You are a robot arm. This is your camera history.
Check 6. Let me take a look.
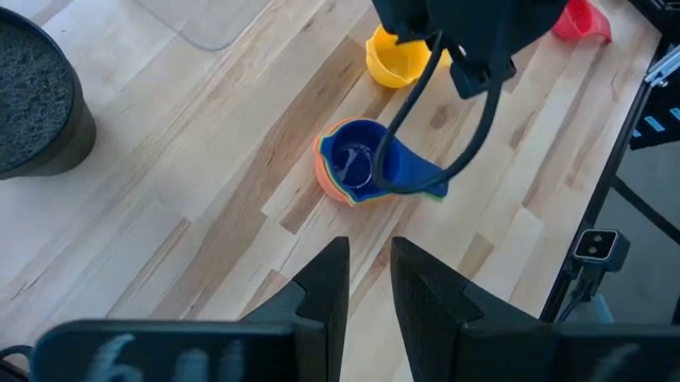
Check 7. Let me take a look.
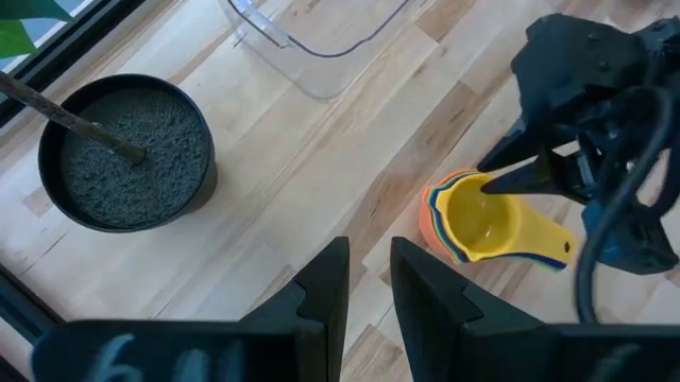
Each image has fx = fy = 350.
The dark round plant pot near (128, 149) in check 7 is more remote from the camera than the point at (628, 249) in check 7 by 7cm.
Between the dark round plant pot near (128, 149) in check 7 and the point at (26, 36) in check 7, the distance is 12cm.
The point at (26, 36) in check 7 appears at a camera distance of 13cm.
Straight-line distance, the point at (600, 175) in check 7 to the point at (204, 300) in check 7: 33cm.
